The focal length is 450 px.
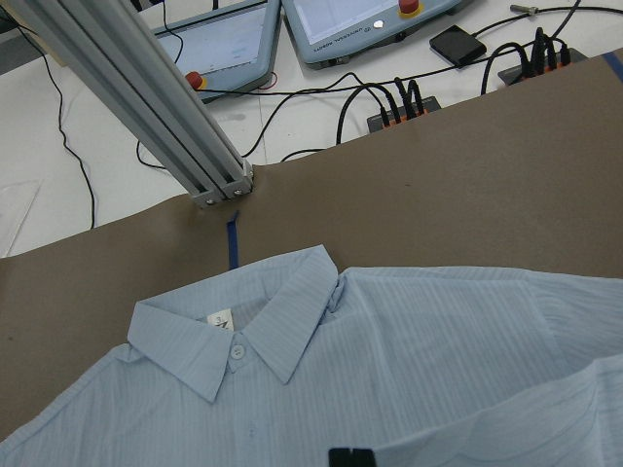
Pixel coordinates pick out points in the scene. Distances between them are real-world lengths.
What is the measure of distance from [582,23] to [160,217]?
0.594m

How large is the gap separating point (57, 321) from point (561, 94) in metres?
0.564

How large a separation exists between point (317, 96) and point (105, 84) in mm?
383

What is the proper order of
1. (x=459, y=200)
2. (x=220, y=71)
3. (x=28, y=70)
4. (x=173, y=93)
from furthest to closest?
(x=28, y=70), (x=220, y=71), (x=459, y=200), (x=173, y=93)

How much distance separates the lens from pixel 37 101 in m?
0.975

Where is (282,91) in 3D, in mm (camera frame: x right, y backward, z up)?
(-48, -718, 224)

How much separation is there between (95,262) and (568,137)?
19.86 inches

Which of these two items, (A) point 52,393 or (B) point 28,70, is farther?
(B) point 28,70

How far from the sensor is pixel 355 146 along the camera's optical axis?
475 mm

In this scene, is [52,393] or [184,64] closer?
[52,393]

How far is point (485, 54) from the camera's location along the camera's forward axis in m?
0.618

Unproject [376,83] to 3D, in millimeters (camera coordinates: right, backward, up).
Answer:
(93, -661, 219)

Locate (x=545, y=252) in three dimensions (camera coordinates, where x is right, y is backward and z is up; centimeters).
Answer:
(18.4, -35.5, -1.6)

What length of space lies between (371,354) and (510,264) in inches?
5.22

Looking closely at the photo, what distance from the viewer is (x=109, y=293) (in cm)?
48.6

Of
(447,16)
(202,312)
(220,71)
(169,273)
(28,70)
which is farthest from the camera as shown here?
(28,70)

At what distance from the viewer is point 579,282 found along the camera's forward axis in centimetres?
33.5

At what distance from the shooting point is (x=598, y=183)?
0.369 metres

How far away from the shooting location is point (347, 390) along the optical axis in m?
0.352

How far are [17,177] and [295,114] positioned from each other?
562 mm

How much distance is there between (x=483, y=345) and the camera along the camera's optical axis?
334 mm

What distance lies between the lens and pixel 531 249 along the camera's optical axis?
360 millimetres

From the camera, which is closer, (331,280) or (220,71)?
(331,280)
